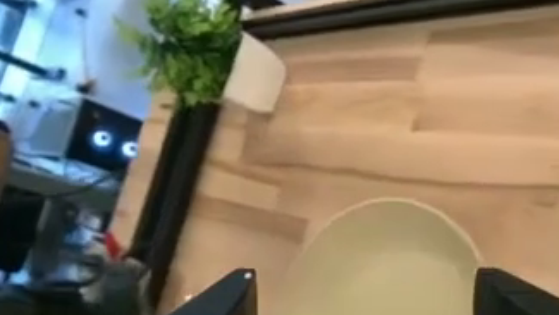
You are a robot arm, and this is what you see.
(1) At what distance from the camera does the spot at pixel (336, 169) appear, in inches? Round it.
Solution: 20 inches
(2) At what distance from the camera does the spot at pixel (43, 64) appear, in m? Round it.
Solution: 4.27 meters
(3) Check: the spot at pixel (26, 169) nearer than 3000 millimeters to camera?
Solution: Yes
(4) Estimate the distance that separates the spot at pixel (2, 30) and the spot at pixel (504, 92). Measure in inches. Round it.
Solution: 170 inches
